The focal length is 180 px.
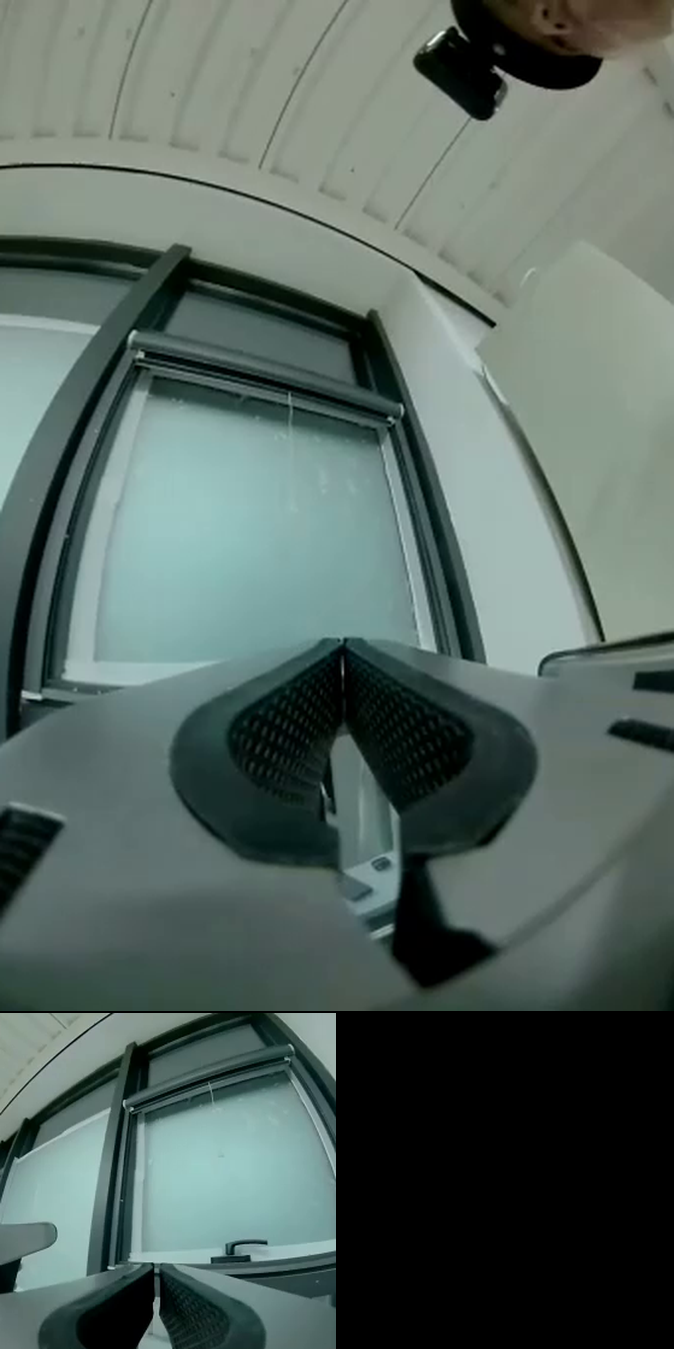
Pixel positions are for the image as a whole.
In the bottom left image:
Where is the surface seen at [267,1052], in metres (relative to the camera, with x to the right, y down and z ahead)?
(0.417, -0.527, 0.607)

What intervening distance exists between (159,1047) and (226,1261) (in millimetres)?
1447

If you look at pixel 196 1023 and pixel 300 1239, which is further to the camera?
pixel 196 1023

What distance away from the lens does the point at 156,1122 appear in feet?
2.928

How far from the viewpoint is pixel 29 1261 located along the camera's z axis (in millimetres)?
940

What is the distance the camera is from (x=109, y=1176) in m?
0.729

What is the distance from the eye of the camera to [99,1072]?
4.473 ft

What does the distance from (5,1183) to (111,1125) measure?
5.177ft

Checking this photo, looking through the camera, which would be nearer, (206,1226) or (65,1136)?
(206,1226)

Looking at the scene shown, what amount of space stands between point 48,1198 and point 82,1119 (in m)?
0.707

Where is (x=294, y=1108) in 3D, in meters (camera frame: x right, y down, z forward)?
(0.491, -0.273, 0.599)

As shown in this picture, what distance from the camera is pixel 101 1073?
4.478 ft

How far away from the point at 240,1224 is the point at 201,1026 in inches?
51.82

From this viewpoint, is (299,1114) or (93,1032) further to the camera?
(93,1032)

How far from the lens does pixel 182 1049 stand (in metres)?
1.153

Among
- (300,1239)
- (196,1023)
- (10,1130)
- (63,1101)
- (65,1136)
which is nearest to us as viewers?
(300,1239)

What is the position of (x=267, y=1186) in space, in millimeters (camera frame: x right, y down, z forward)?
(327, 21, 566)

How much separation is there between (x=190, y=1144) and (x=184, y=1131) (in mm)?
81

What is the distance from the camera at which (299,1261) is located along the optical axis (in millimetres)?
402

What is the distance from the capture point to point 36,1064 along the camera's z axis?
53.55 inches

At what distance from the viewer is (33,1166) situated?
4.512 feet

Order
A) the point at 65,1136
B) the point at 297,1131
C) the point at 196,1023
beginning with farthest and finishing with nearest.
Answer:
the point at 65,1136, the point at 196,1023, the point at 297,1131

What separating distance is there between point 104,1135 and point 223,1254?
87.8 cm
